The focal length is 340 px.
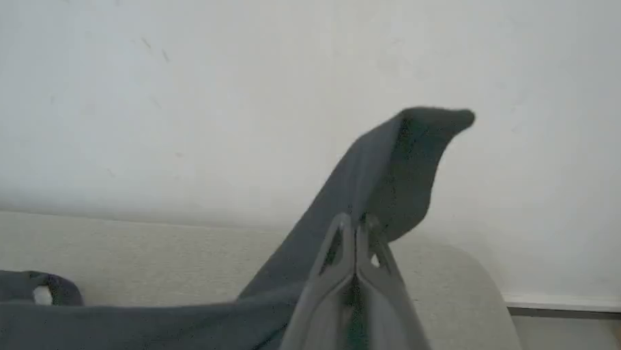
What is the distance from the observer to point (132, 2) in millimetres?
386

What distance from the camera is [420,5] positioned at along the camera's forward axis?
336 millimetres

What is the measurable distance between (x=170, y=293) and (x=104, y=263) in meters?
0.101

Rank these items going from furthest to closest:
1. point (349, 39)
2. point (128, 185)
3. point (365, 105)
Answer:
point (128, 185) > point (365, 105) > point (349, 39)

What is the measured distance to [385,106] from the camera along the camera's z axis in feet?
1.375

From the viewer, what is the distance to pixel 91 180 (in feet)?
1.958

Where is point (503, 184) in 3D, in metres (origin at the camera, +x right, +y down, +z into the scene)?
(0.287, 0.014, 0.471)

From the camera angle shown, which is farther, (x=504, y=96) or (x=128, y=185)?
(x=128, y=185)

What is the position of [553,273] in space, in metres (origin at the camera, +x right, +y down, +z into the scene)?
(0.472, 0.193, 0.597)

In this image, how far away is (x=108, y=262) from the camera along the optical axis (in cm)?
43.0

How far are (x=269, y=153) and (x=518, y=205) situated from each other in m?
0.394

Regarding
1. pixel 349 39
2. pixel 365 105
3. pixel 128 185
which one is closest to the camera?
pixel 349 39

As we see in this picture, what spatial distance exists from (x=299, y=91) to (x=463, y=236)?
37.5cm

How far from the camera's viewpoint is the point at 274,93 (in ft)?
1.422

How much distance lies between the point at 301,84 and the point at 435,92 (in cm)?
16.4

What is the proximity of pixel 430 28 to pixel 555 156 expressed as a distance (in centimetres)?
25.9

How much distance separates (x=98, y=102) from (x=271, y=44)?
0.854ft

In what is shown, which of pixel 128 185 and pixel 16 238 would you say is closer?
pixel 16 238

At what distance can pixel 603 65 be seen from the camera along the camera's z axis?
1.099 ft

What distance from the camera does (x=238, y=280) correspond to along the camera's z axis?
1.324 feet

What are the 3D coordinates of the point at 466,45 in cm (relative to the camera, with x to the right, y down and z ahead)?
(17.0, -14.3, 35.2)

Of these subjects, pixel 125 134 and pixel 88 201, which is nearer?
pixel 125 134

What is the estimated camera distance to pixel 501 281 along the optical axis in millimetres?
638
